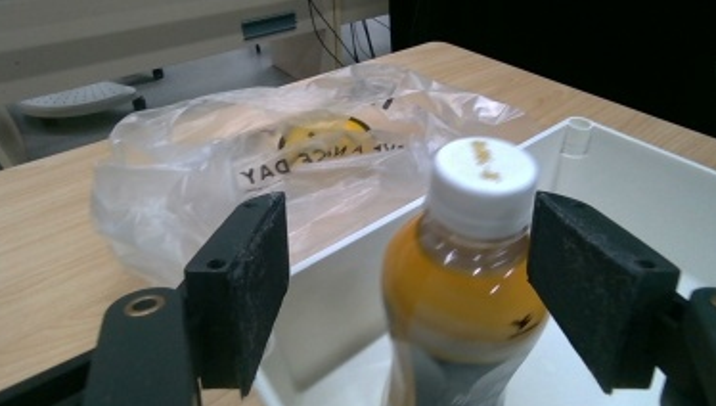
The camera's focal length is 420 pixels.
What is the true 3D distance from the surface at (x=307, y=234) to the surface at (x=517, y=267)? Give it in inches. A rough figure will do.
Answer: ~5 in
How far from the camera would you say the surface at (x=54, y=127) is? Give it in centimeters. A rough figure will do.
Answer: ~167 cm
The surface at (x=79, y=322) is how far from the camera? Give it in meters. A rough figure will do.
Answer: ~0.28 m
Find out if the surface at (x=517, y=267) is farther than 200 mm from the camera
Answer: no
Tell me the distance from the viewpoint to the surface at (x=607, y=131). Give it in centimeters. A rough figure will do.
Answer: ~30 cm
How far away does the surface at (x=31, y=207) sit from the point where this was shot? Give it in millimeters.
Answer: ~371 mm
